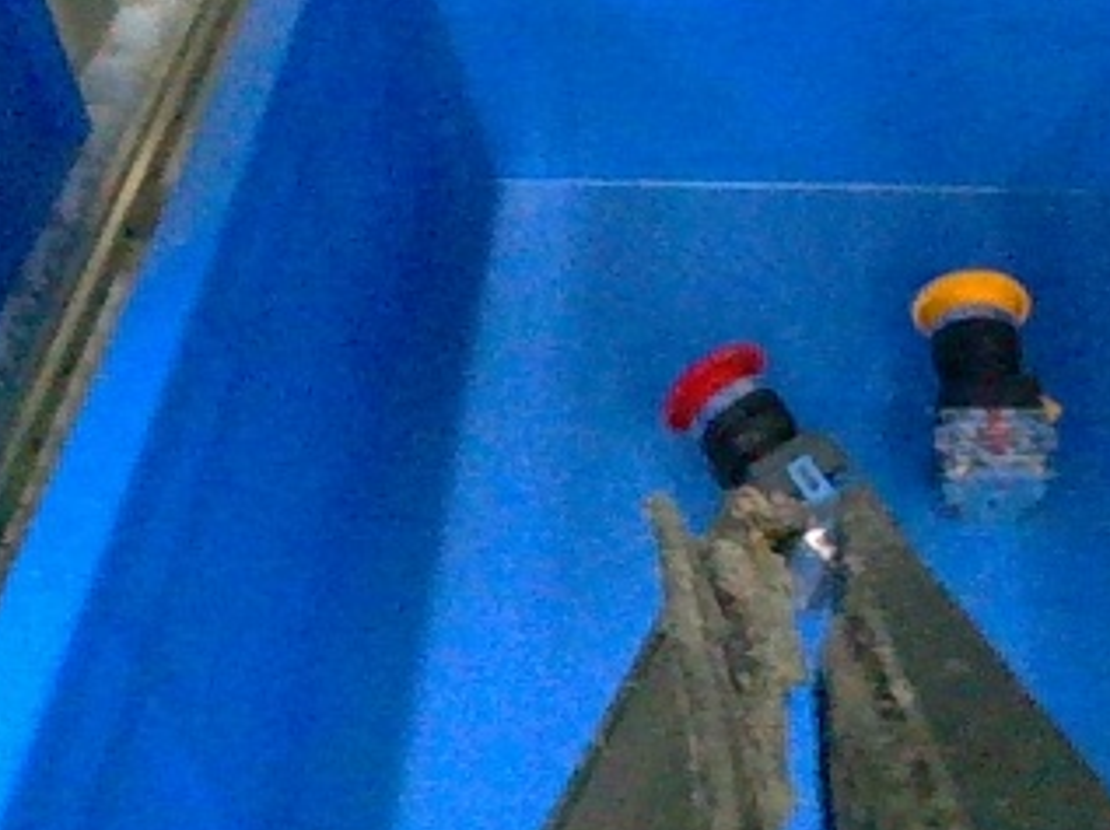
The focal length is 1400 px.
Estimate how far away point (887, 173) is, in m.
0.575
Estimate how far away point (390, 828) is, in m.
0.389
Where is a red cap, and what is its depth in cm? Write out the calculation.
Pixel: (730, 362)
Edge pixels: (662, 419), (756, 346)
Size in pixels = sqrt((756 - 662)^2 + (419 - 346)^2) = 119 px
Physical size: about 4.1 cm
Distance = focal length * physical size / size in pixels = 1400 * 4.1 / 119 = 48.2 cm
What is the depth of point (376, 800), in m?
0.392
